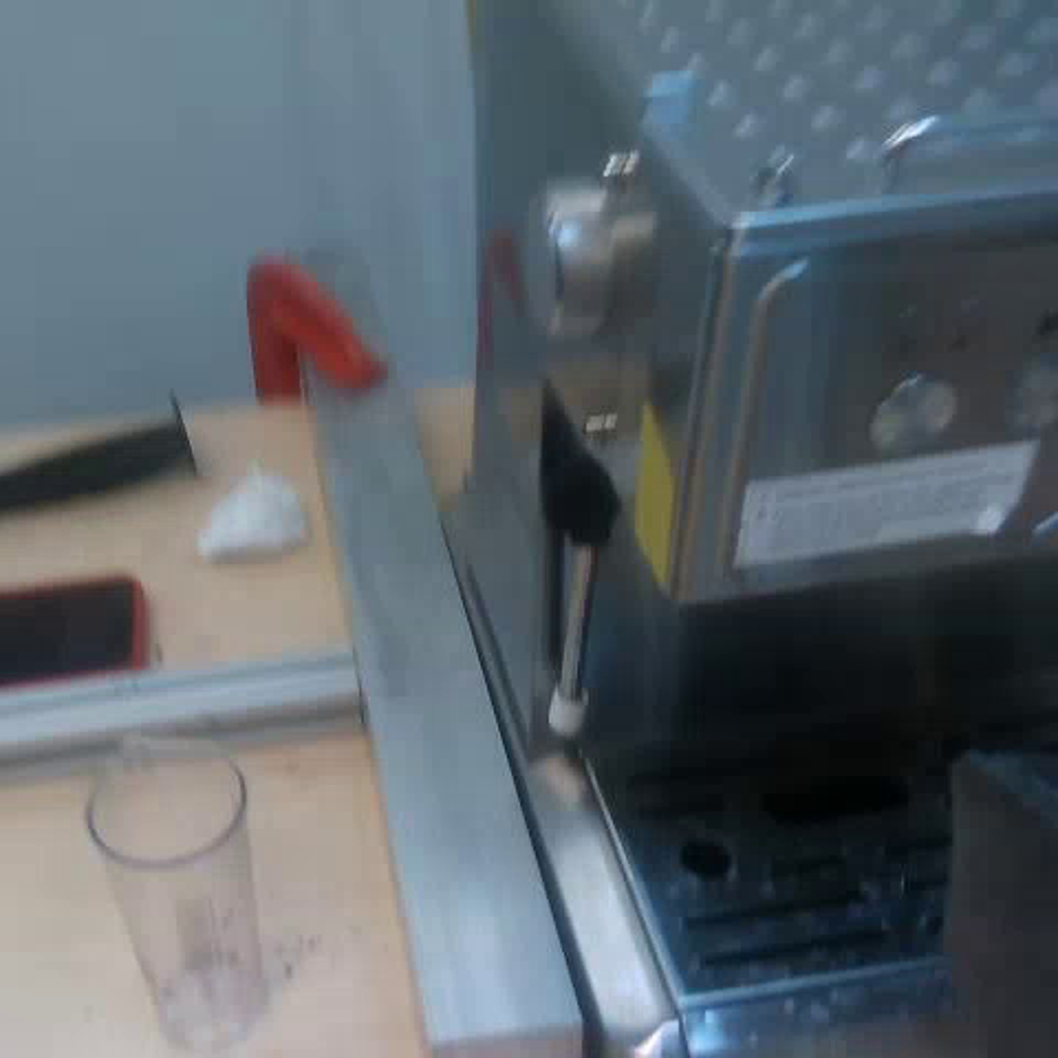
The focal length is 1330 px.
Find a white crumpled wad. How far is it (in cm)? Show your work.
Position in the image: (247, 516)
Edges: (205, 521), (303, 507)
Size in pixels = sqrt((303 - 205)^2 + (521 - 507)^2) = 99 px
Real size ≈ 5.2 cm
Distance from the camera = focal length * real size / size in pixels = 1330 * 5.2 / 99 = 69.9 cm
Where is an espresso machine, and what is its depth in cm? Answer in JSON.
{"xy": [838, 441], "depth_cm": 29.6}
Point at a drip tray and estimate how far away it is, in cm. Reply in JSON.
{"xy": [792, 882], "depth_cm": 46.4}
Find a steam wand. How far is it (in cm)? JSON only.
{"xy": [574, 609], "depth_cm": 46.2}
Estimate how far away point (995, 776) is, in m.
0.110
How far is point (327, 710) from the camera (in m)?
0.589
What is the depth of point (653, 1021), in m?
0.430
